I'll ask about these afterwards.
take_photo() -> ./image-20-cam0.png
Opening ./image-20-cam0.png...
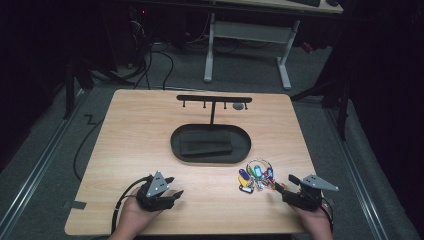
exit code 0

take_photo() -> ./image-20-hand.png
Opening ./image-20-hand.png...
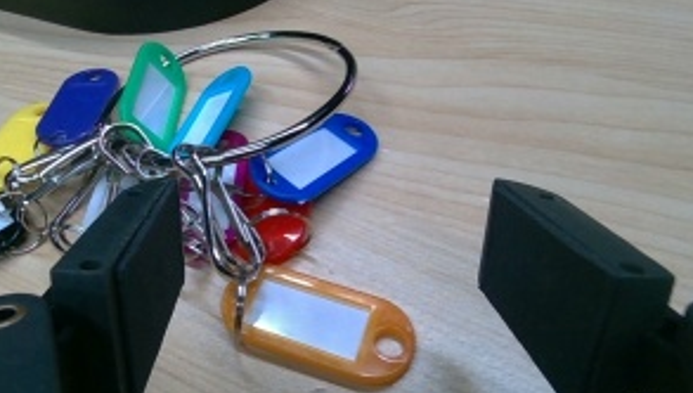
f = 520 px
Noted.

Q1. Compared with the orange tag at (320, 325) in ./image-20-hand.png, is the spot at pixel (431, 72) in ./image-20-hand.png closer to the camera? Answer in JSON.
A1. {"result": false}

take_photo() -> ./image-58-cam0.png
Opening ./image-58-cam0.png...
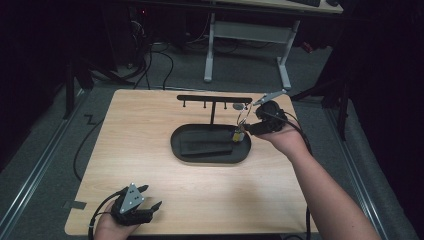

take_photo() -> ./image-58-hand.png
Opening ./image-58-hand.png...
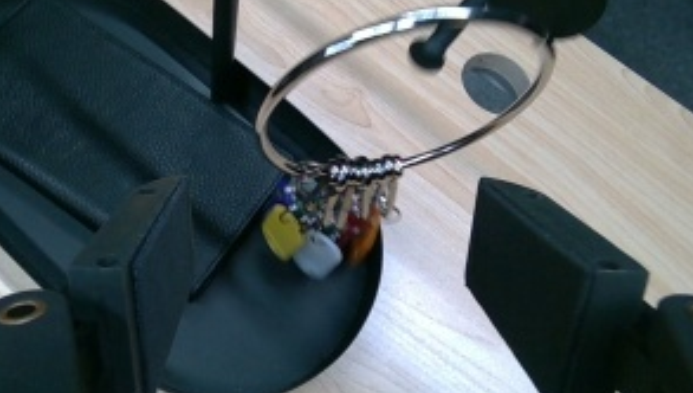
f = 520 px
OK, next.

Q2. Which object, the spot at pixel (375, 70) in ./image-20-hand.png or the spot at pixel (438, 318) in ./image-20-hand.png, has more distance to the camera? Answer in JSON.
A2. {"result": "spot at pixel (375, 70) in ./image-20-hand.png"}

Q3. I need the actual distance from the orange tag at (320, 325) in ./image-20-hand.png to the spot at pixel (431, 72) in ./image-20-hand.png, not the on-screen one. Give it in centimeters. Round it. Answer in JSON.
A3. {"result_cm": 11}

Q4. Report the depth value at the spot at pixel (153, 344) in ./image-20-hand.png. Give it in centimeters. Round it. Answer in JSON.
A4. {"result_cm": 8}

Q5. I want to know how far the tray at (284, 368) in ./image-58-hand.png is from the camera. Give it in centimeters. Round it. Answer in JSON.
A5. {"result_cm": 26}

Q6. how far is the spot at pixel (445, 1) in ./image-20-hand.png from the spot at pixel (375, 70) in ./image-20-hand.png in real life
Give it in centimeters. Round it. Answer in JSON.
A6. {"result_cm": 5}

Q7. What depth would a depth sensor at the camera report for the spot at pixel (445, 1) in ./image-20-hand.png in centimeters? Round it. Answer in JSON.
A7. {"result_cm": 22}

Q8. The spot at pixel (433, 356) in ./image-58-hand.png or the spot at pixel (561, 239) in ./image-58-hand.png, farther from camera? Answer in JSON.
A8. {"result": "spot at pixel (433, 356) in ./image-58-hand.png"}

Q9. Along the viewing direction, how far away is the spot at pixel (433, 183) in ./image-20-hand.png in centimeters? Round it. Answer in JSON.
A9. {"result_cm": 16}

